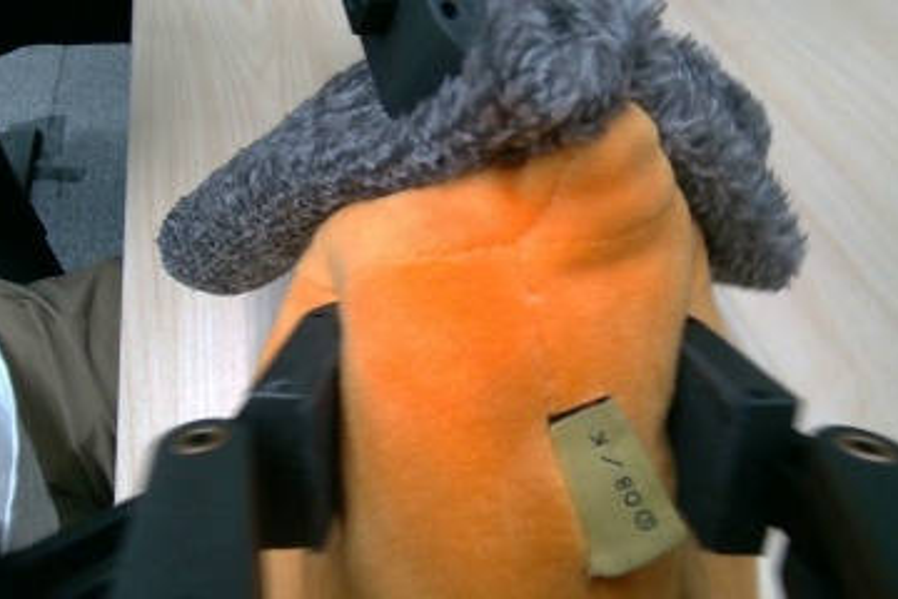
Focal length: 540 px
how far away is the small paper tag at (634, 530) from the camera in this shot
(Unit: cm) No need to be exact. 7 cm
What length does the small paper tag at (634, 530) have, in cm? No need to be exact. 2 cm
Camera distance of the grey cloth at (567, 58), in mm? 63 mm
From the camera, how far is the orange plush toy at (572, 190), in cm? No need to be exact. 7 cm
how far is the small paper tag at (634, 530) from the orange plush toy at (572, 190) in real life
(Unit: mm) 45 mm
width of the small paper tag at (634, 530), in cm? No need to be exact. 1 cm
